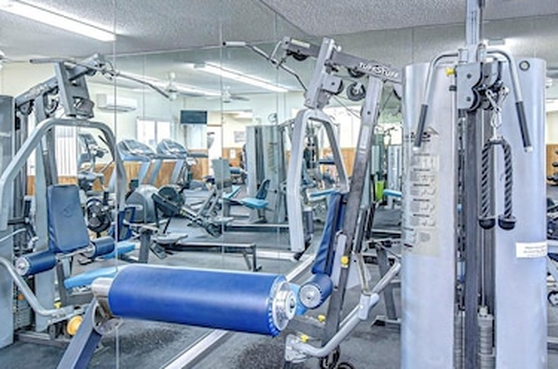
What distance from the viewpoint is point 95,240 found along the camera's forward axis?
3.20 metres

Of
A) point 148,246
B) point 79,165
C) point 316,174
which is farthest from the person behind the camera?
point 316,174

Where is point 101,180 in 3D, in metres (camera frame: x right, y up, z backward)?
(-1.08, 0.04, -2.79)

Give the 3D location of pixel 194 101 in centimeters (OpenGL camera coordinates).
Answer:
(-69, 70, -360)

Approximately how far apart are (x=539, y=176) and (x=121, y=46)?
7.73 ft

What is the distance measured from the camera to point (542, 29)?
4364 millimetres

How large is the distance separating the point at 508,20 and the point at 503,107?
347 cm

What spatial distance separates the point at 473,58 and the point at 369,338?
7.45 ft

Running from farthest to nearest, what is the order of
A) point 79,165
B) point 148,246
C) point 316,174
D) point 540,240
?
point 316,174 → point 148,246 → point 79,165 → point 540,240

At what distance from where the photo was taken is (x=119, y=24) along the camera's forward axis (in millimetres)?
2629

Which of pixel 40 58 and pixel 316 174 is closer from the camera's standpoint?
pixel 40 58

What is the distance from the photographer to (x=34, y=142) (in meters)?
2.48

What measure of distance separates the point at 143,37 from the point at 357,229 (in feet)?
6.46

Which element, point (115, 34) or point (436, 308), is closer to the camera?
point (436, 308)

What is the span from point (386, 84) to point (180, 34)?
2.00 meters

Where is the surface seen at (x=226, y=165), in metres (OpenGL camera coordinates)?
(-0.60, 0.25, -5.24)

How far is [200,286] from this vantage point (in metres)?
0.89

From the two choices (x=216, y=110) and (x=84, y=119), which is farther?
(x=216, y=110)

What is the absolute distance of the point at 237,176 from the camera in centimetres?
569

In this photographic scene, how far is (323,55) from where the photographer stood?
2.30m

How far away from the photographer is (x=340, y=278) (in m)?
2.59

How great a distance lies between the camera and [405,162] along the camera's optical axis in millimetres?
1982

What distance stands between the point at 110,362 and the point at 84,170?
1.18 m
